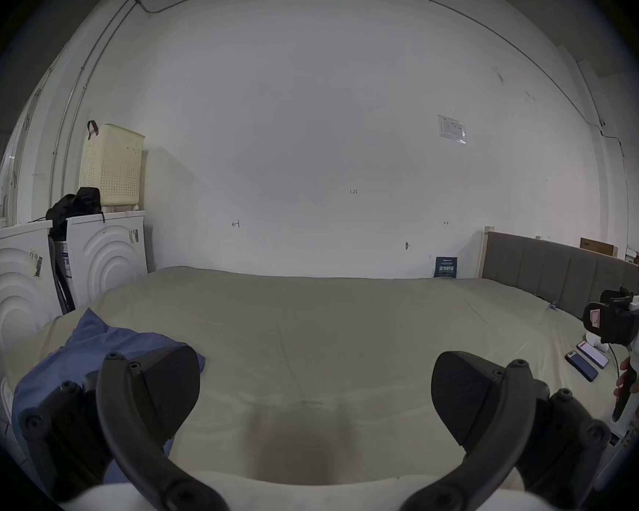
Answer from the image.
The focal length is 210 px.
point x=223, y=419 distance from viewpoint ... 24.2cm.
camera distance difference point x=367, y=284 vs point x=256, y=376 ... 64.3cm.
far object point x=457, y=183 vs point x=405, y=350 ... Point x=457, y=183.
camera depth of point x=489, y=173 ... 106.9cm.
